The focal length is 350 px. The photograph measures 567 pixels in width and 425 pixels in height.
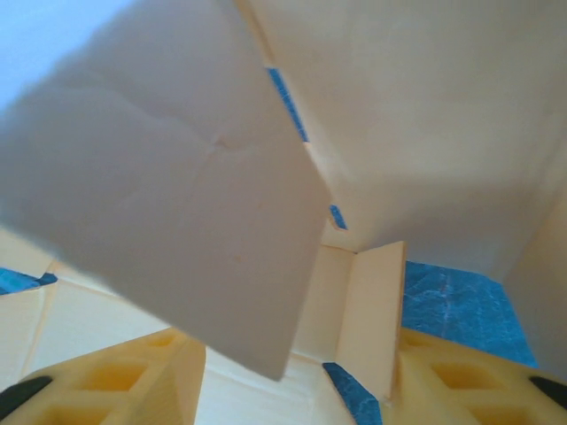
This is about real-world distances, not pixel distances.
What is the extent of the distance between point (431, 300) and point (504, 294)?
0.093ft

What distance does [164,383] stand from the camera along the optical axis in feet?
0.219

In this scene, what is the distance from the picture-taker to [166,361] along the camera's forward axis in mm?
70

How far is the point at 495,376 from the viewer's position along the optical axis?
6.4 cm

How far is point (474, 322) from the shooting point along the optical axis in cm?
14.4

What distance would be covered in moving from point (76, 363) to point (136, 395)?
20 millimetres

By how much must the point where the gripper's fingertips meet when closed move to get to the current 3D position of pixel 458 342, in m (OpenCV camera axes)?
(0.072, 0.021, 0.051)

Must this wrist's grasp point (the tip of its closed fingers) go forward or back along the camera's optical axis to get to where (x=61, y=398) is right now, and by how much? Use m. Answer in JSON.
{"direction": "back", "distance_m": 0.035}

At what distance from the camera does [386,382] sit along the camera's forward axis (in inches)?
3.08

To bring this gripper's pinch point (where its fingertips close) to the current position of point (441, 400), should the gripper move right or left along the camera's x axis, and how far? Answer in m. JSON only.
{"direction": "right", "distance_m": 0.025}

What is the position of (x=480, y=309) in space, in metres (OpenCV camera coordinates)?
(0.081, 0.042, 0.144)

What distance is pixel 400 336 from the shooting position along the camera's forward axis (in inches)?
3.17

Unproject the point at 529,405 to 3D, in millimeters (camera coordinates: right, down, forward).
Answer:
(40, 32, 56)

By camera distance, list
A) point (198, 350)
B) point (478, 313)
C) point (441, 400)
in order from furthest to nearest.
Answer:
point (478, 313), point (198, 350), point (441, 400)

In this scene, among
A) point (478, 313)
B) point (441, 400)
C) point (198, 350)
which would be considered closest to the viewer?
point (441, 400)

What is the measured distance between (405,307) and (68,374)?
13.0cm

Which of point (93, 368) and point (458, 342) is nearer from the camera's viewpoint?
point (93, 368)

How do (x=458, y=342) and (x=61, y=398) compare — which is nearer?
(x=61, y=398)

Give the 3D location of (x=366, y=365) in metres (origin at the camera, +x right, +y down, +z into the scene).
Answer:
(0.021, 0.041, 0.091)

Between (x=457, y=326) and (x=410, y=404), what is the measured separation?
0.093 metres

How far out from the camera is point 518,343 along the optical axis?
13.8cm

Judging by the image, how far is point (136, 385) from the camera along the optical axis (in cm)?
6.2

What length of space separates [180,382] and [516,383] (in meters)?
0.066

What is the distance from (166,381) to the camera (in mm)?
68

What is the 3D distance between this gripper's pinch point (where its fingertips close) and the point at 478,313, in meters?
0.095
